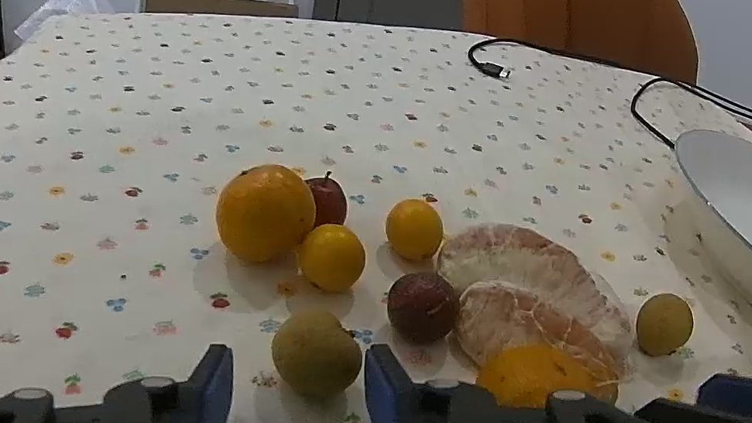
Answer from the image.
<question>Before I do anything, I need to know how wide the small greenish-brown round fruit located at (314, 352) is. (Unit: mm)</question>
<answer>~28 mm.</answer>
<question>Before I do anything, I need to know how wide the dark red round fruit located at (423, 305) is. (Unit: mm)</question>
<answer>~26 mm.</answer>
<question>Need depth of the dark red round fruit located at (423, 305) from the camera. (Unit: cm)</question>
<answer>~19.4 cm.</answer>
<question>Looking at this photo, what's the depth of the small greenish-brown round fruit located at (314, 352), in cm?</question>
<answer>~17.0 cm.</answer>
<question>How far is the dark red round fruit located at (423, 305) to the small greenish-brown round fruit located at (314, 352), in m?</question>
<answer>~0.046 m.</answer>
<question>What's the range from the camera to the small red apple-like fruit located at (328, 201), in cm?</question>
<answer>~24.2 cm.</answer>
